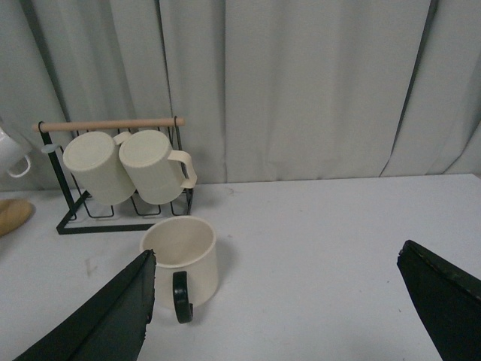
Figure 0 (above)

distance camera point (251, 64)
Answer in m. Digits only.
0.488
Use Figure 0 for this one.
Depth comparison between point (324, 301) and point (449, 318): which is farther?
point (324, 301)
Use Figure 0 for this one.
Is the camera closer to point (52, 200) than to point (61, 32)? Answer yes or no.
No.
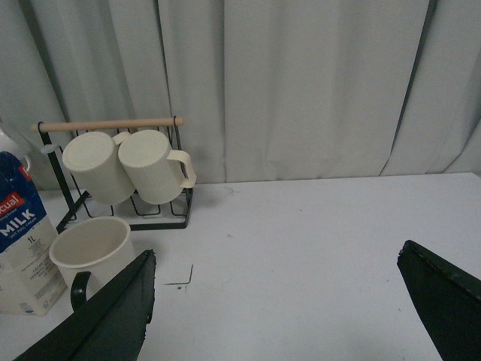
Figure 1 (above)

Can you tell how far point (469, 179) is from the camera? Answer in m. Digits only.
0.638
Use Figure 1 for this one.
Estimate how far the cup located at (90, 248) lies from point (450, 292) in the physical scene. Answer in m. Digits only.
0.432
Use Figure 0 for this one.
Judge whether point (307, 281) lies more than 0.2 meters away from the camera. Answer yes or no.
Yes.
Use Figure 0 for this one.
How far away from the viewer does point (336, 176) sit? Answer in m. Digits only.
0.649
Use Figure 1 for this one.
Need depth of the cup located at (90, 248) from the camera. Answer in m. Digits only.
0.414
